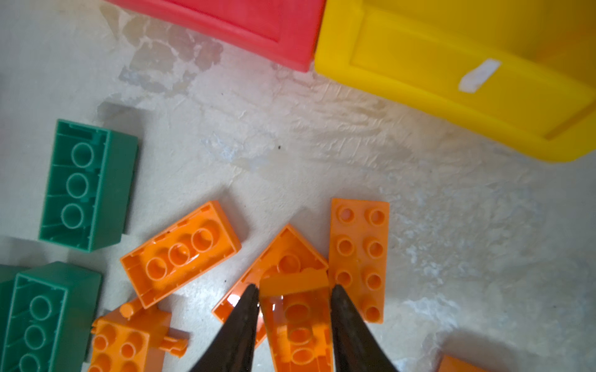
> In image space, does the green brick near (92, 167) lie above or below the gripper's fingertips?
above
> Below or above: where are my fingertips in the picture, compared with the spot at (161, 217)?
below
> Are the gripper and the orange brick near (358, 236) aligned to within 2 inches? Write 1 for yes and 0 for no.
1
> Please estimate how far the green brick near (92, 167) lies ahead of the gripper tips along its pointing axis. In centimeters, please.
around 4.7 centimeters
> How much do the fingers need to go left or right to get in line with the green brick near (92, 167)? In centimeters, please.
11.1 centimeters to the left
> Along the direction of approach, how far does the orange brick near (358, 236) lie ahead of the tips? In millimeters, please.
around 30 millimeters
